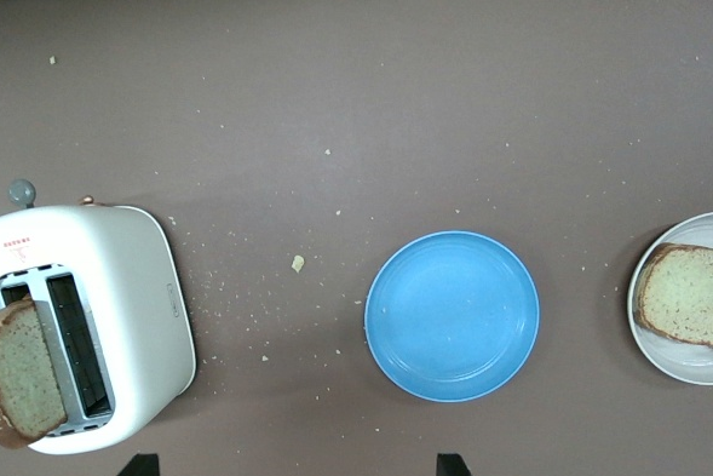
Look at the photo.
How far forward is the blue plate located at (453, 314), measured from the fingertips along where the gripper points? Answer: about 0.39 meters
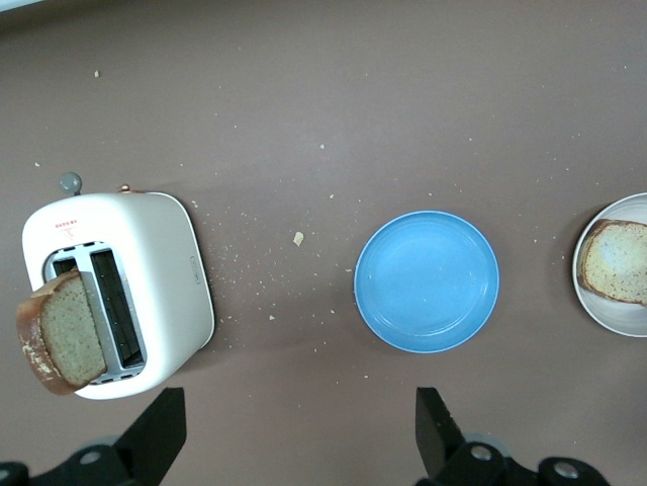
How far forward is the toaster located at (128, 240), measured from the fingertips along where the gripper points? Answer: about 0.24 meters
